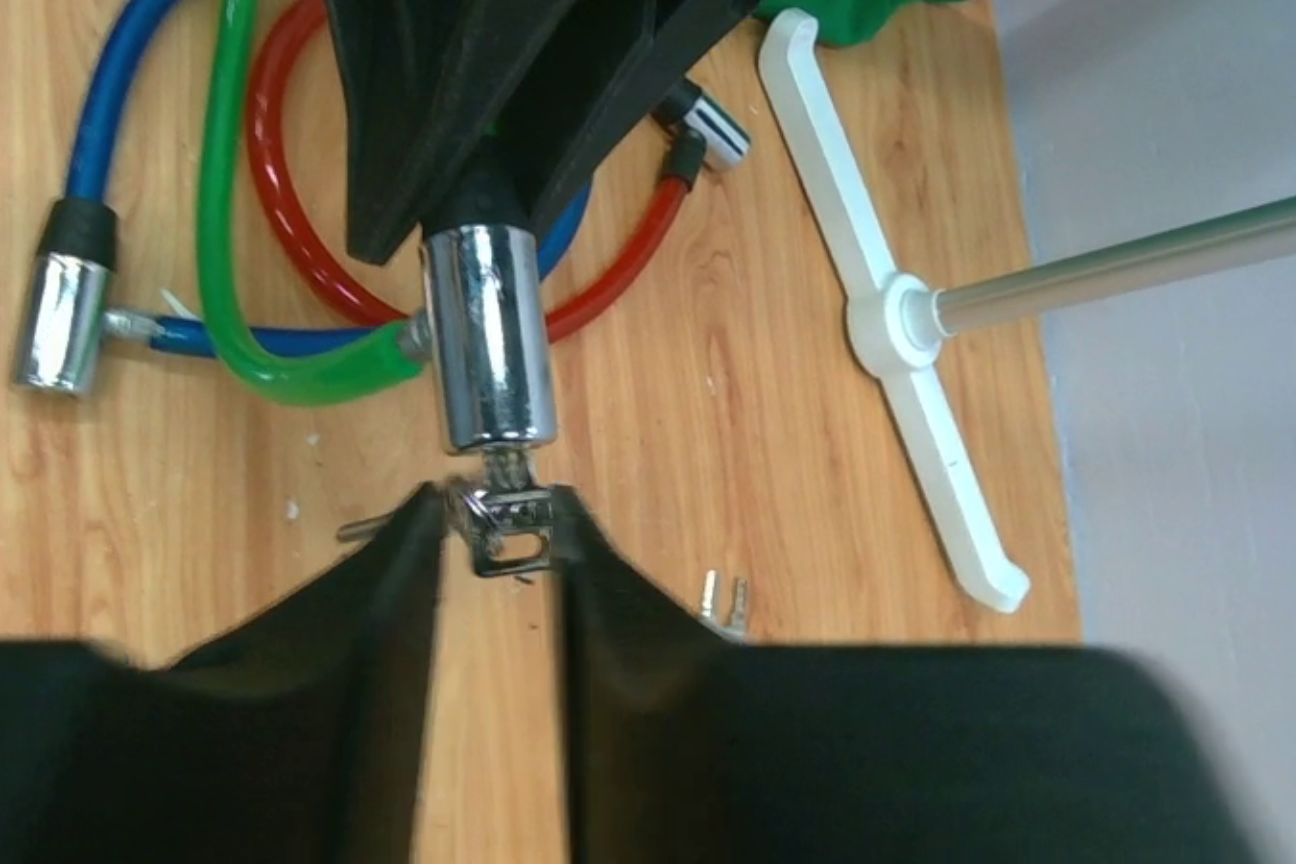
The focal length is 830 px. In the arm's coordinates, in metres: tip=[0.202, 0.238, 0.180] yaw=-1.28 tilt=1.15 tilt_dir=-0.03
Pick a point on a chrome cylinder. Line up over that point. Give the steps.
Chrome cylinder: at (68, 298)
Spot straight below the gripper: (499, 506)
Offset right in the picture ≈ -0.059 m
Offset up in the picture ≈ 0.064 m
Picture right, in the arm's axes = (cos(yaw), sin(yaw)) = (cos(-1.28), sin(-1.28)) = (0.287, -0.958)
Picture up, in the arm's axes = (-sin(yaw), cos(yaw)) = (0.958, 0.287)
Move = offset right × picture right + offset up × picture up = -0.059 × (0.287, -0.958) + 0.064 × (0.958, 0.287) = (0.044, 0.075) m
New position = tip + move = (0.202, 0.238) + (0.044, 0.075) = (0.246, 0.313) m
Length of the move = √(0.044² + 0.075²) = 0.087 m
Lined up before the move (within 0.02 m)? 0.087 ≥ 0.02, so no
